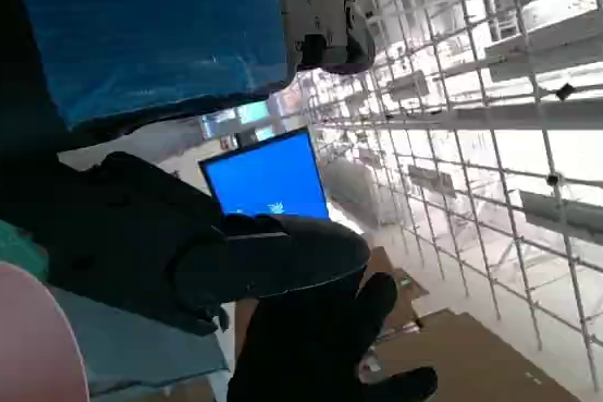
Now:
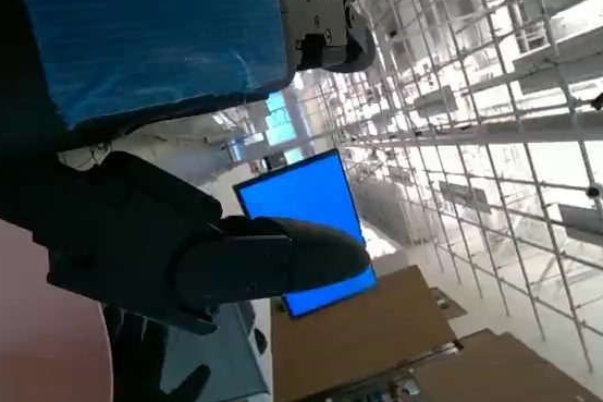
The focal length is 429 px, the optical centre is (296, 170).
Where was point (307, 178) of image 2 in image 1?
[277, 156]
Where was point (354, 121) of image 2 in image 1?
[327, 102]
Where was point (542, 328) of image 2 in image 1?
[498, 308]
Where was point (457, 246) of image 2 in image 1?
[423, 229]
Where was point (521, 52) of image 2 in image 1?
[493, 40]
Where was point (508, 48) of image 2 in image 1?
[481, 35]
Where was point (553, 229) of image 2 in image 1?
[513, 214]
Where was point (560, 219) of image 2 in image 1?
[520, 205]
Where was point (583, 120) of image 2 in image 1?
[548, 110]
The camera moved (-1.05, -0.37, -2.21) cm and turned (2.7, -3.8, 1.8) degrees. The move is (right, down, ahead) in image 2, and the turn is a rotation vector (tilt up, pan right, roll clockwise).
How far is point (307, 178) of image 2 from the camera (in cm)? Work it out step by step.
In image 1: (277, 156)
Lens distortion: small
With the camera's turn undone = (277, 156) rotated by (-2.7, 3.8, -1.8) degrees = (305, 176)
Disparity in x = 305 - 307 = -2 px, too small to triangulate
Estimated depth ≈ 133.9 cm
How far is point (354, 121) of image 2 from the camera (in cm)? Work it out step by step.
In image 1: (327, 102)
Lens distortion: small
With the camera's turn undone = (327, 102) rotated by (-2.7, 3.8, -1.8) degrees = (354, 121)
Disparity in x = 354 - 354 = 0 px, too small to triangulate
Estimated depth ≈ 617.2 cm
